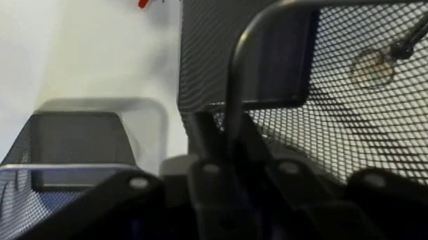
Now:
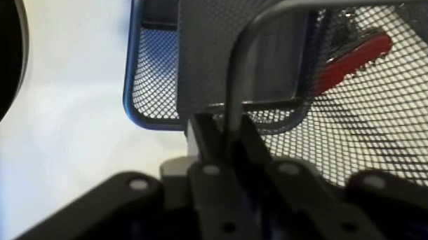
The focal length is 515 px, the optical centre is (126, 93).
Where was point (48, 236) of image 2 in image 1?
on the gripper
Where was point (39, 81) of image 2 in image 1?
out of view
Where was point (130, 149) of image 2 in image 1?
out of view
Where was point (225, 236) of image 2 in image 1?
on the gripper
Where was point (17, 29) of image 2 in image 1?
out of view
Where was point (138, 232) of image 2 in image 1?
on the gripper
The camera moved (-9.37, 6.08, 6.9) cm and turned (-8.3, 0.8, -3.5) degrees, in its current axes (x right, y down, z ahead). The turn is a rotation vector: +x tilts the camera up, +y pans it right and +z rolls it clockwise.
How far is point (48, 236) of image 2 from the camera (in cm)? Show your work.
In image 1: it moves with the camera, so can't triangulate
Depth: about 10.2 cm
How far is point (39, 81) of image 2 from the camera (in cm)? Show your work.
In image 1: out of view, so can't triangulate
Depth: about 38.0 cm
